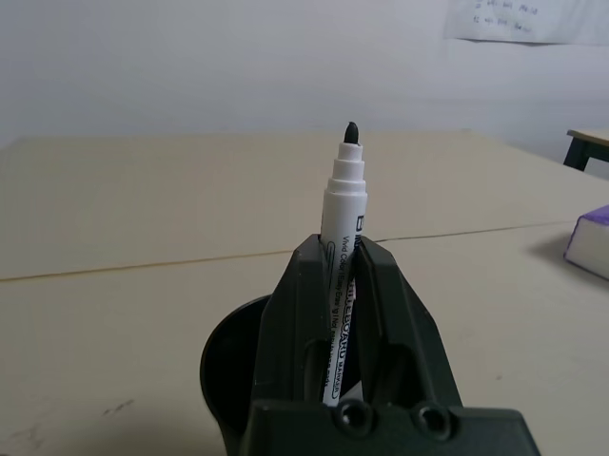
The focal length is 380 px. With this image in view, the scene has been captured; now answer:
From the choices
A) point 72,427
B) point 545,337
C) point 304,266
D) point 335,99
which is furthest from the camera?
point 335,99

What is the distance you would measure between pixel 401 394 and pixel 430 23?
3.604 feet

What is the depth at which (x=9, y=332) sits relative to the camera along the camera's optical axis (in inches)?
11.84

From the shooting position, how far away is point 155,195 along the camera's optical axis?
0.538 metres

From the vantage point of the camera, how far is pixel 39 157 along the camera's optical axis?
0.685 m

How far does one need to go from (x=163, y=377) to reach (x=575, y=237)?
16.98 inches

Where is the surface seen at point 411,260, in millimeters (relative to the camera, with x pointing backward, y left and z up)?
(-403, -116, -33)

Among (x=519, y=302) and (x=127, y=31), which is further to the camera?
(x=127, y=31)

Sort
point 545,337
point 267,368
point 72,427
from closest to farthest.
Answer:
1. point 267,368
2. point 72,427
3. point 545,337

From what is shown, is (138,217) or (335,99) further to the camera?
(335,99)

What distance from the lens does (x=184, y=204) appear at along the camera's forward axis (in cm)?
51.1

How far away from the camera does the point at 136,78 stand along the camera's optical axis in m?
0.827

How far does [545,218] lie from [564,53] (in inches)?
36.26

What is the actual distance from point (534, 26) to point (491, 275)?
3.376ft

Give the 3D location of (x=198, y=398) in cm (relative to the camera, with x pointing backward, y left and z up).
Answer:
(-25.4, 7.2, -11.6)

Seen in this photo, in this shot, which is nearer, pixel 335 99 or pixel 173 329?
pixel 173 329

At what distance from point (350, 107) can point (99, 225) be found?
73.4 cm

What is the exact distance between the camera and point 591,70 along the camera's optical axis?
46.55 inches

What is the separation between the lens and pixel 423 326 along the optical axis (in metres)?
0.085

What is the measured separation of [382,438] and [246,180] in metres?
0.562

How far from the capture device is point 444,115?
3.602 feet

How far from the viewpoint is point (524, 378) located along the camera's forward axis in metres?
0.271

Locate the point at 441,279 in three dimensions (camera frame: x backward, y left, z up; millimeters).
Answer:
(-376, -138, -50)
